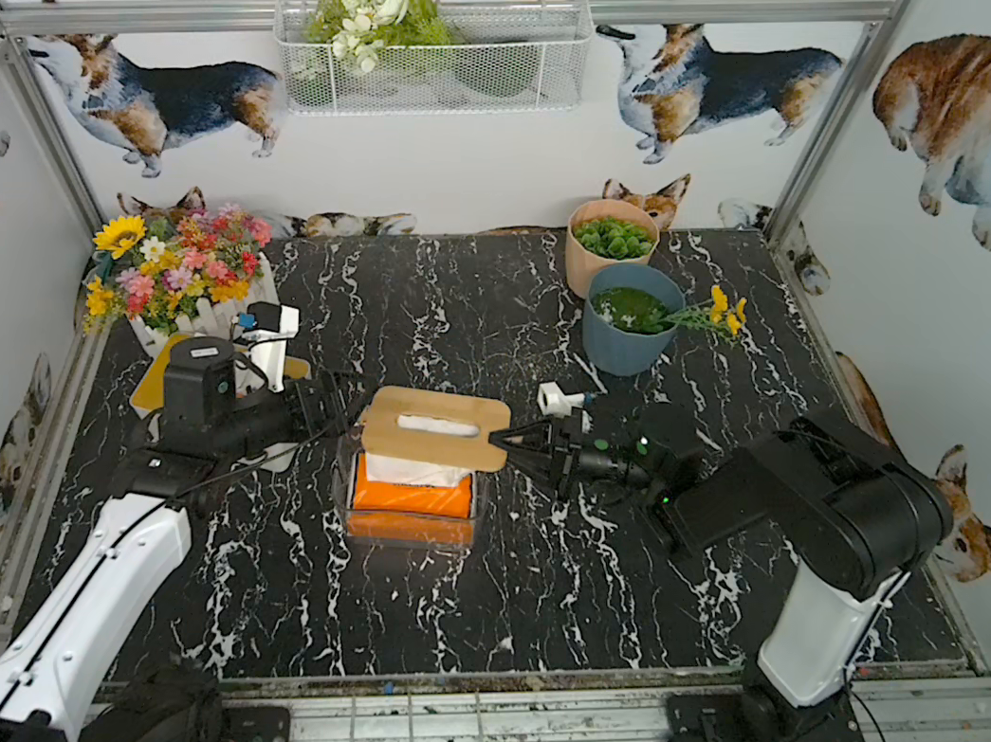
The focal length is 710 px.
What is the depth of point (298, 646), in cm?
82.0
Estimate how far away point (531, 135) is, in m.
1.128
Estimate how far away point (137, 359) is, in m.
1.087
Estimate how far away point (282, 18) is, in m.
0.926
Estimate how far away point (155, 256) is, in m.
0.965
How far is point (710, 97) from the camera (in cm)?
107.2
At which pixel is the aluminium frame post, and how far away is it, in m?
(892, 5), 0.935 m
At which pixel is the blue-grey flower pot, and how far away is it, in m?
(626, 325), 1.031 m
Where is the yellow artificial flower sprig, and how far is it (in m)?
(713, 315), 0.935 m
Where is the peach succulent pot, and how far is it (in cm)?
(598, 233), 106.9 cm
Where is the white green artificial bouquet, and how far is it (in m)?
(374, 5), 0.801 m
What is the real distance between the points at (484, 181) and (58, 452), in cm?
78.1
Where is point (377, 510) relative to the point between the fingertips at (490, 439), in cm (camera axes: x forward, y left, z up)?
2.0, 13.4, -9.0
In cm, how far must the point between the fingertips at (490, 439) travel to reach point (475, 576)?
18.2
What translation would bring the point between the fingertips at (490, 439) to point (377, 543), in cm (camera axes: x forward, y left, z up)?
6.3, 13.6, -14.5
